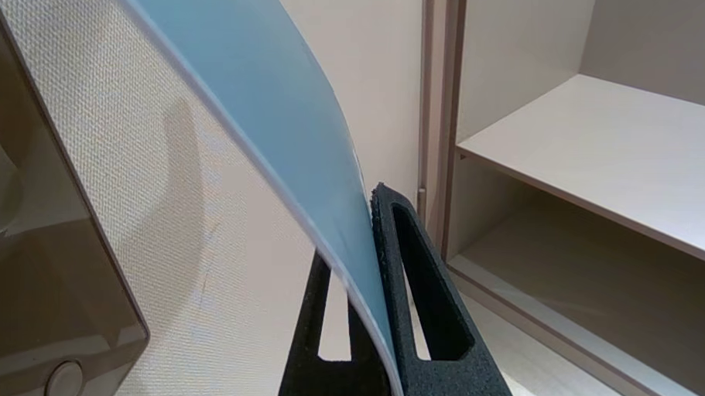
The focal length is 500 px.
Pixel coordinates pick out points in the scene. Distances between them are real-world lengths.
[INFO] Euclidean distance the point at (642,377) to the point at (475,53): 721 millimetres
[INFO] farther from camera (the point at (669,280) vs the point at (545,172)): the point at (669,280)
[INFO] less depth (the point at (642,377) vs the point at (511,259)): the point at (642,377)
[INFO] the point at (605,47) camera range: 1197 millimetres
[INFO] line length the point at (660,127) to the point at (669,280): 380 millimetres
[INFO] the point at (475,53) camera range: 974 millimetres
